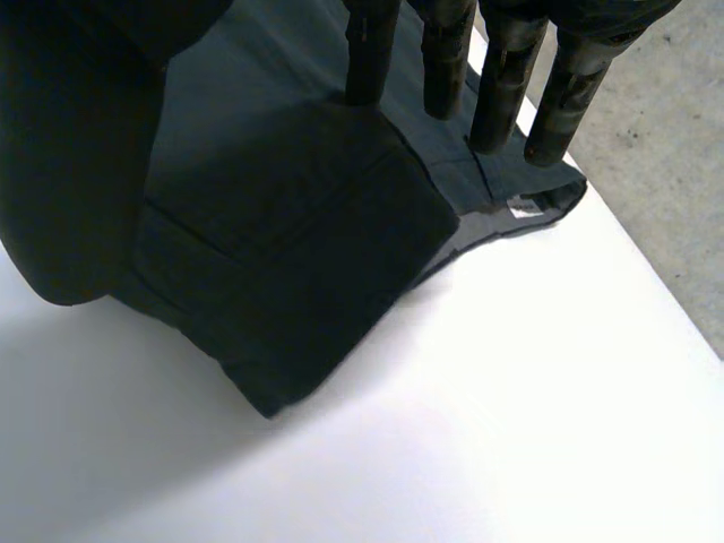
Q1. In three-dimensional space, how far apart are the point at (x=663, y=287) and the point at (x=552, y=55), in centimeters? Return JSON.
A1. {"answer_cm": 36.1}

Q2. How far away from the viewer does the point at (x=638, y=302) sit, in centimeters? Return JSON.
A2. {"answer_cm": 49.8}

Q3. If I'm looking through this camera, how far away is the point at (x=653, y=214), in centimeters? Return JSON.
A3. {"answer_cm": 59.5}

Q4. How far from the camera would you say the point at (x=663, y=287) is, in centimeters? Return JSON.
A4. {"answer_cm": 56.5}

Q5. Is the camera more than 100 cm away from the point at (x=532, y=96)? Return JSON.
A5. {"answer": false}

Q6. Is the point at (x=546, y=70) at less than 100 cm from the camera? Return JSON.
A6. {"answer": true}

